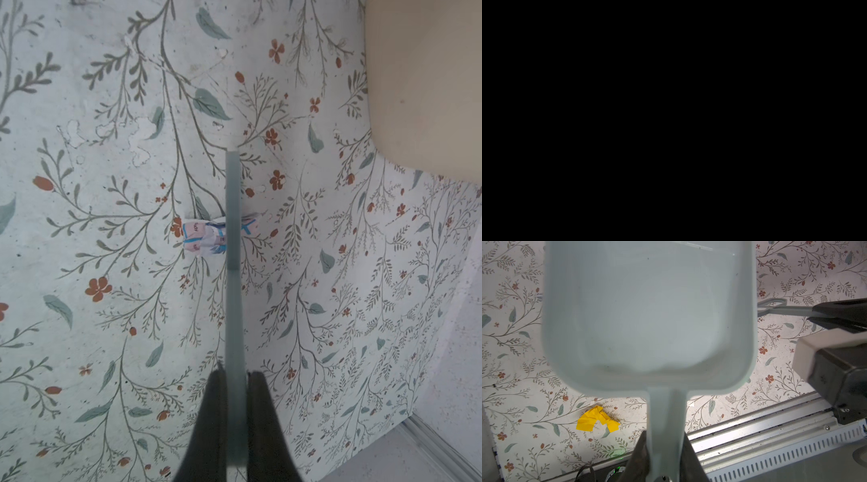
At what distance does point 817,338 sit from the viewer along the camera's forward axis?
98 mm

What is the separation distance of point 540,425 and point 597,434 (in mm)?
125

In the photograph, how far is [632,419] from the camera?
12.00 inches

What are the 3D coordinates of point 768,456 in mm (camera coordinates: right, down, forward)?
(246, 207, 313)

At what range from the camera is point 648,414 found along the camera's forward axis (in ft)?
0.240

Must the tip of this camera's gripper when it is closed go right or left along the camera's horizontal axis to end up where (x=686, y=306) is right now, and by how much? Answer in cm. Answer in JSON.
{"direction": "right", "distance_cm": 1.9}

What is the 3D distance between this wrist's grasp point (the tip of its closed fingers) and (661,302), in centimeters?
9.3

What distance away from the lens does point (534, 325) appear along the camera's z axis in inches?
11.72

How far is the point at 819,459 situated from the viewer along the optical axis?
318 mm

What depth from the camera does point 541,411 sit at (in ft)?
0.978

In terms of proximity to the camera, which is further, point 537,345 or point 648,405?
point 537,345

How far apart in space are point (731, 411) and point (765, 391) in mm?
91

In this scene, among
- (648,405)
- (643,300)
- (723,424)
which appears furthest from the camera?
(723,424)

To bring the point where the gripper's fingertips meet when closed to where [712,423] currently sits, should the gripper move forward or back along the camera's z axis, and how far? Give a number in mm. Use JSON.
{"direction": "forward", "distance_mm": 217}

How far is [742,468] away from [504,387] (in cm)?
56.1

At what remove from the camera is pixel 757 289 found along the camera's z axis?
31.4 centimetres

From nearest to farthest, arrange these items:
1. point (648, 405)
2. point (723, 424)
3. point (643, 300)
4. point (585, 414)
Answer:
point (648, 405) → point (643, 300) → point (585, 414) → point (723, 424)

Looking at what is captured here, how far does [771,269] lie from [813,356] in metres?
0.329

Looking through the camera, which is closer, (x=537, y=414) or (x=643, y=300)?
(x=643, y=300)

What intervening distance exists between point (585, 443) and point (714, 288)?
367 mm

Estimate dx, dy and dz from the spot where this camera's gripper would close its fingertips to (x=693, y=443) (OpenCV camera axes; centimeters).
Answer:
(7.2, 12.5, 21.4)

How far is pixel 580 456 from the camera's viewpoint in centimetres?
30.1

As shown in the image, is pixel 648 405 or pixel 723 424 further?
pixel 723 424

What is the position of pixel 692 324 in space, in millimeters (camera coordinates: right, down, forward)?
(23, -27, 108)

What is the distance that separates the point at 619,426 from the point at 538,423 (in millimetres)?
174

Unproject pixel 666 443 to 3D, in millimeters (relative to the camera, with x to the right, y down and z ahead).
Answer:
(2, 42, 74)

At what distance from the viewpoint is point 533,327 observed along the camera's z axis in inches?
11.72
